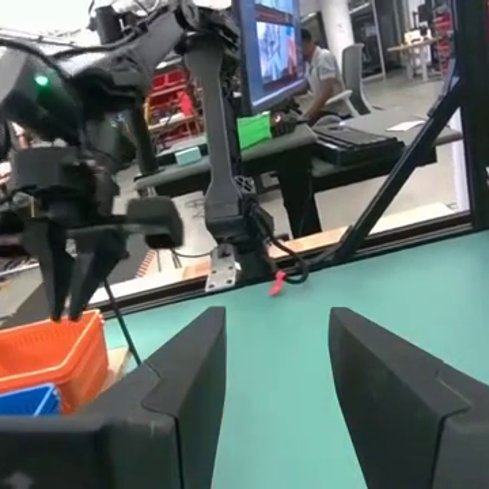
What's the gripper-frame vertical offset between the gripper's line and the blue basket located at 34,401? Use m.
0.210m down.

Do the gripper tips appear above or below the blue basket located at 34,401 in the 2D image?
Above.

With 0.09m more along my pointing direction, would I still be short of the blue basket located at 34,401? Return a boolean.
True

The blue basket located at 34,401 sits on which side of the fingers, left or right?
Left.

